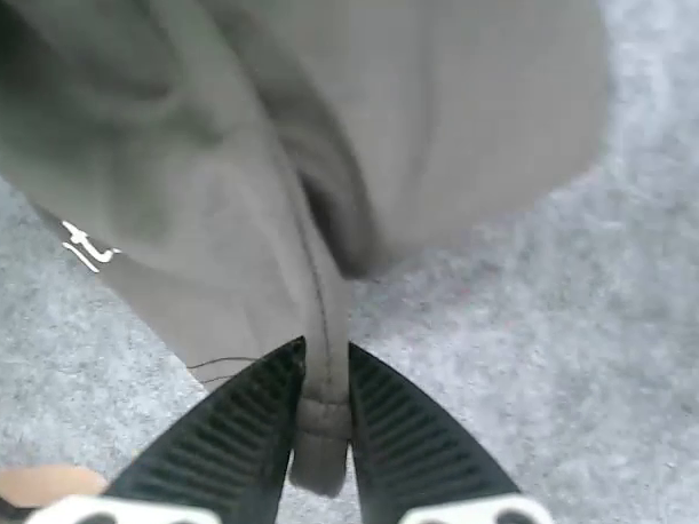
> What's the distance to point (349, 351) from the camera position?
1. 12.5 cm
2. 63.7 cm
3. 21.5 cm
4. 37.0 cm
1
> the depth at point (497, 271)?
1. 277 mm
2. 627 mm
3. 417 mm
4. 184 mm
4
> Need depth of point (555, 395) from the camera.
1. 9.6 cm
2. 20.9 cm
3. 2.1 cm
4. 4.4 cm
2
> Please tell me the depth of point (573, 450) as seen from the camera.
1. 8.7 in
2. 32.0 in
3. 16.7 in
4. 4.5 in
1
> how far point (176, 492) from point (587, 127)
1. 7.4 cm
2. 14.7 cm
2
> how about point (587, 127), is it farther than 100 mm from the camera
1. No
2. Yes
2
